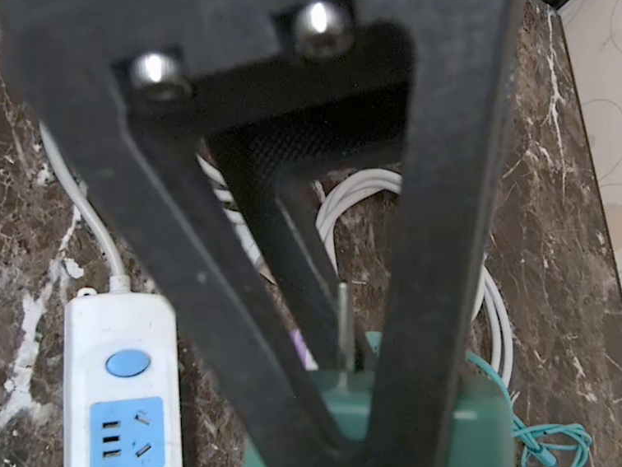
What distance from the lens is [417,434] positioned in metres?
0.07

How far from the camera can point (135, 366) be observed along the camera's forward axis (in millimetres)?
295

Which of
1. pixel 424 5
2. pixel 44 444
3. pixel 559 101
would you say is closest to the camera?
pixel 424 5

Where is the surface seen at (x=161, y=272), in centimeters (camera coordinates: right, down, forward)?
(-1.8, 0.5, 7.3)

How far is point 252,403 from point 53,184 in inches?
12.04

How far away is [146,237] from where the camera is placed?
0.239 ft

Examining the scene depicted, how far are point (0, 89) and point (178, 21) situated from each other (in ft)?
1.08

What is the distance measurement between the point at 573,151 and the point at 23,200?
54.4cm

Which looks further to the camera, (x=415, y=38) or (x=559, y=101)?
(x=559, y=101)

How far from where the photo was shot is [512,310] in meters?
0.48

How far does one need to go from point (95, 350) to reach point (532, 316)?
14.53 inches

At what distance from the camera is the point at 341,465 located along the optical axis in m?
0.07

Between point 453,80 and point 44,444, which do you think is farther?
point 44,444

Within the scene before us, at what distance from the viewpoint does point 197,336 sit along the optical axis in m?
0.07

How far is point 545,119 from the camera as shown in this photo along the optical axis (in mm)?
605

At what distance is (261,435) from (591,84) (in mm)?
739

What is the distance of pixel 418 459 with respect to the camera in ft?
0.23

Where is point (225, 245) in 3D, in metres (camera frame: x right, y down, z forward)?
(-0.011, 0.002, 0.077)

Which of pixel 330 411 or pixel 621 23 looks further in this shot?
pixel 621 23

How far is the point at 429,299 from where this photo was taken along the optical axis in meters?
0.07

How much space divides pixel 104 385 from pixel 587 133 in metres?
0.63

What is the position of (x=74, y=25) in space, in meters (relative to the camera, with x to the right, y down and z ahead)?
(-0.027, -0.022, 0.069)

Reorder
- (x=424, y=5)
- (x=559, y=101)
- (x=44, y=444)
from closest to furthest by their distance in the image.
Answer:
(x=424, y=5), (x=44, y=444), (x=559, y=101)
